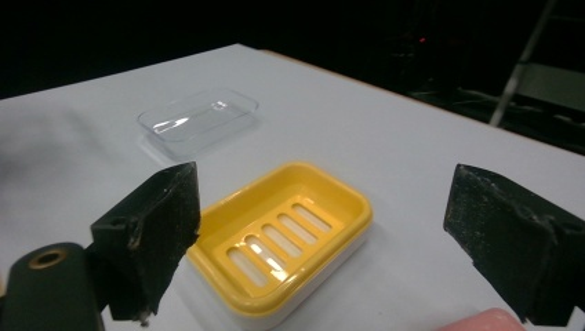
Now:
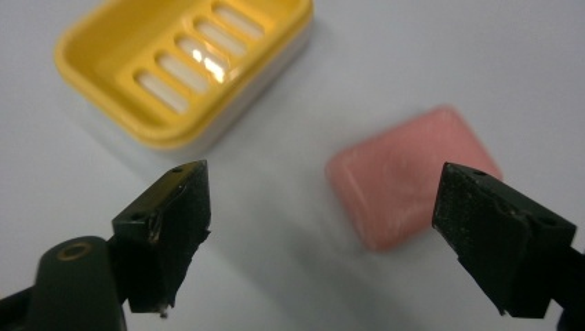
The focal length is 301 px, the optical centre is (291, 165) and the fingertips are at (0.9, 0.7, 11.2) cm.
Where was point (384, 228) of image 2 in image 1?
out of view
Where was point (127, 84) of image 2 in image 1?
[221, 258]
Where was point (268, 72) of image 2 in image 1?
[336, 261]
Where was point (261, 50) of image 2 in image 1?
[332, 242]
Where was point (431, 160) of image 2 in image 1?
out of view
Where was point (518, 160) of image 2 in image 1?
out of view
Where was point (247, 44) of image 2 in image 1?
[318, 237]
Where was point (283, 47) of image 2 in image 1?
[350, 243]
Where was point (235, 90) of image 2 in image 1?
[311, 274]
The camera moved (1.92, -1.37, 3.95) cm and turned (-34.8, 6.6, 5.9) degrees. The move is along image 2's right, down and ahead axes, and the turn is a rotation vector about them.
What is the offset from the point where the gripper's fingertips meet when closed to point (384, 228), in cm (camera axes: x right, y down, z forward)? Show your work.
Same point in image 1: out of view, so can't triangulate
Estimated depth ≈ 13.9 cm
Right of the camera = (x - centre x) * depth / focal length = (384 - 291) * 13.9 / 301 = 4.3 cm
Down from the camera = (y - centre y) * depth / focal length = (228 - 165) * 13.9 / 301 = 2.9 cm
Offset = (right, down, depth) - fingertips = (4.3, 2.9, 13.9) - (0.9, 0.7, 11.2) = (3.4, 2.2, 2.7) cm
Between the fingers? no
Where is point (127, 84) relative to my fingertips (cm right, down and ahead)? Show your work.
Same point in image 1: (221, 258)
Lens distortion: small
Corrected for the turn = (221, 258) rotated by (34.8, -6.6, -5.9) degrees = (183, 78)
Disparity in x = 183 - 127 = 56 px
Pixels from centre = 183 - 291 = -108 px
Depth = (focal length * move right - pixels from centre * move ahead) / disparity = (301 * 1.92 - (-108) * 3.95) / 56 = (577.92 - (-426.6)) / 56 = 1004.52 / 56 = 17.9 cm
Right of the camera = (x - centre x) * depth / focal length = (127 - 291) * 17.9 / 301 = -9.8 cm
Down from the camera = (y - centre y) * depth / focal length = (84 - 165) * 17.9 / 301 = -4.8 cm
Offset = (right, down, depth) - fingertips = (-9.8, -4.8, 17.9) - (0.9, 0.7, 11.2) = (-10.7, -5.5, 6.7) cm
Between the fingers? no
